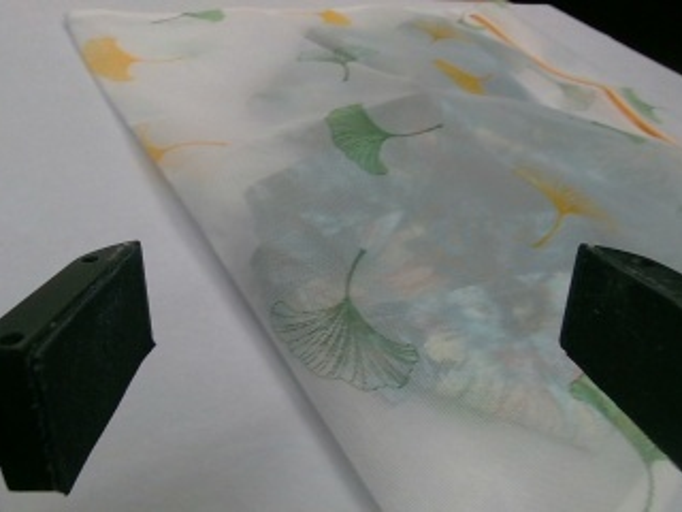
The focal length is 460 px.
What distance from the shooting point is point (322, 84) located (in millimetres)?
331

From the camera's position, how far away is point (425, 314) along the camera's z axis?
0.21 meters

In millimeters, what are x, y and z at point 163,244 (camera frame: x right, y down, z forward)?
(-81, -5, 204)

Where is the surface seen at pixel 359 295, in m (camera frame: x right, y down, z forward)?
(0.008, 0.018, 0.209)

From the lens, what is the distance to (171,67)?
0.31 metres

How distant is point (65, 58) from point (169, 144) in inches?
4.77

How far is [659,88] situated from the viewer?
0.55 metres

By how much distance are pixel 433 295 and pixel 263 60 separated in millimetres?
231

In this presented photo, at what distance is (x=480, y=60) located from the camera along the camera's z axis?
45.4 cm

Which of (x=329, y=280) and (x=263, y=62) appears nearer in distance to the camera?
(x=329, y=280)

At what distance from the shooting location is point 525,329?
213 mm

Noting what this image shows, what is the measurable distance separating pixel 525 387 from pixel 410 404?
2.08 inches

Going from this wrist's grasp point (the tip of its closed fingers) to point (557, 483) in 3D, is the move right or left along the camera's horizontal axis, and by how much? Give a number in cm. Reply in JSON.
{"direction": "right", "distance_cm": 7.5}

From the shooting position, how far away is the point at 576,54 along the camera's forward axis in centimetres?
57.0

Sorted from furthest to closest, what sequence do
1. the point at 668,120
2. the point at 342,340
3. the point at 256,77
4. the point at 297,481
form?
the point at 668,120
the point at 256,77
the point at 342,340
the point at 297,481

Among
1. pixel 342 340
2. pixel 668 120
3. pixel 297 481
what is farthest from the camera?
pixel 668 120

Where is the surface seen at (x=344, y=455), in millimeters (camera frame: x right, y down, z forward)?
(1, 69, 160)

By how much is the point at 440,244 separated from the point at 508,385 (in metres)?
0.07

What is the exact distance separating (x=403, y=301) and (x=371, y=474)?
78 mm

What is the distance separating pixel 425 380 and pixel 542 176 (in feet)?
0.58

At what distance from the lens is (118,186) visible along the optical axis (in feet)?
0.73

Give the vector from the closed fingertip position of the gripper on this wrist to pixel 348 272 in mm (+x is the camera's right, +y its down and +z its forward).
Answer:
(1, 5, 104)

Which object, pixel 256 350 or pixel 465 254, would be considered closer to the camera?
pixel 256 350

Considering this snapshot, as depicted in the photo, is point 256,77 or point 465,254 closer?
point 465,254

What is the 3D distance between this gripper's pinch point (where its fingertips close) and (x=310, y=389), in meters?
0.08

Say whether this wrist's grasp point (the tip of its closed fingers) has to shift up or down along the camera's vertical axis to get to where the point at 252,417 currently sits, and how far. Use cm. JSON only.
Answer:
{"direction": "down", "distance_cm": 5.5}

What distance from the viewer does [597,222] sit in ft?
0.94
